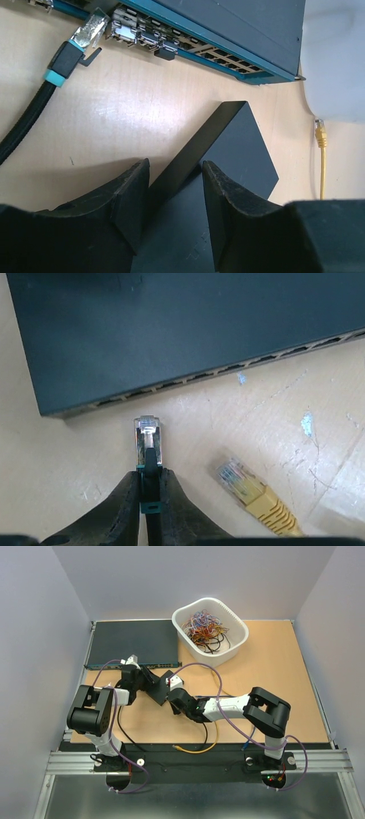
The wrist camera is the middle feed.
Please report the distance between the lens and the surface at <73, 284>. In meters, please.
0.142 meters.
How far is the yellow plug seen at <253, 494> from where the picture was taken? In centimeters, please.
14.7 centimeters.
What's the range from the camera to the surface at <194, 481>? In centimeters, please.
15.8 centimeters.
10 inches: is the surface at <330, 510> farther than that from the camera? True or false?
False.
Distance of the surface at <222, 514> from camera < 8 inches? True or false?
True.
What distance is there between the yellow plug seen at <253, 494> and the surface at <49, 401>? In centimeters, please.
9.8 centimeters.
